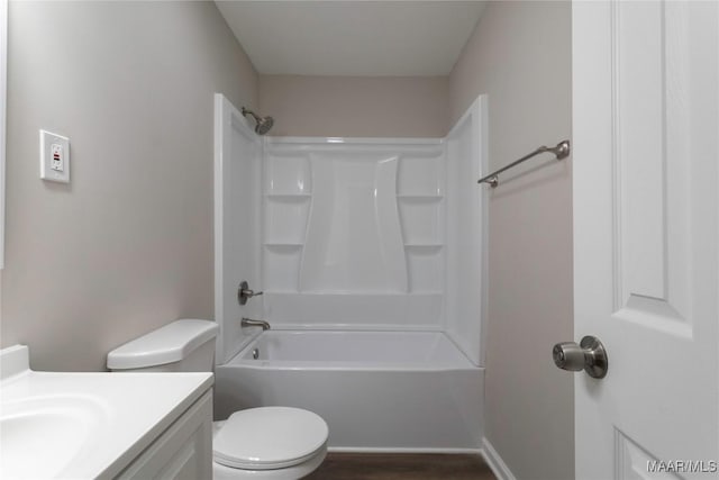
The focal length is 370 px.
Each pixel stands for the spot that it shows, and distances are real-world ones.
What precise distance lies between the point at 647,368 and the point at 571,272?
740 millimetres

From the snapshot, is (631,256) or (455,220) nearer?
(631,256)

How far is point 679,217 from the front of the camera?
47 centimetres

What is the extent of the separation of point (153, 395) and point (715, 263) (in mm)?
907

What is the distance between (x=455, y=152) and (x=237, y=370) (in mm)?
2025

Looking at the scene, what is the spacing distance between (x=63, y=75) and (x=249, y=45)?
164cm

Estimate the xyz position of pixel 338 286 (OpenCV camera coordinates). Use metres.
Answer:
(-0.16, 0.36, 2.85)

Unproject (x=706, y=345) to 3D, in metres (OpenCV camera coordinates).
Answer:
(0.40, 0.12, 0.42)

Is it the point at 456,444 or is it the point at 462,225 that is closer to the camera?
the point at 456,444

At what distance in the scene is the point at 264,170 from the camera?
2830 millimetres

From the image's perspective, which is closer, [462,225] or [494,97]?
[494,97]

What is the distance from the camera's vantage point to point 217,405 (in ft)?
6.51

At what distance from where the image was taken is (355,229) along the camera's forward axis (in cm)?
286

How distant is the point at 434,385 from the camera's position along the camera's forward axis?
6.38 ft

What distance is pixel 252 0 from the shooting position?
1.93 metres

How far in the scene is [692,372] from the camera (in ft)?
1.44

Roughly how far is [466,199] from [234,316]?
162 cm

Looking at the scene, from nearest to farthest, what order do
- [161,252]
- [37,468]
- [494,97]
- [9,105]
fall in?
[37,468], [9,105], [161,252], [494,97]

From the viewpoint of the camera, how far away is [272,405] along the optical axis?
1943 millimetres

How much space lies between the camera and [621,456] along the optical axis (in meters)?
0.56

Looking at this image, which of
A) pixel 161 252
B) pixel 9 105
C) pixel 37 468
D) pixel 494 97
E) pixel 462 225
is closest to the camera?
pixel 37 468

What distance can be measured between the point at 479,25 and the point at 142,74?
70.0 inches

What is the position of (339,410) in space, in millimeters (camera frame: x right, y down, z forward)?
(-105, 909, 1946)
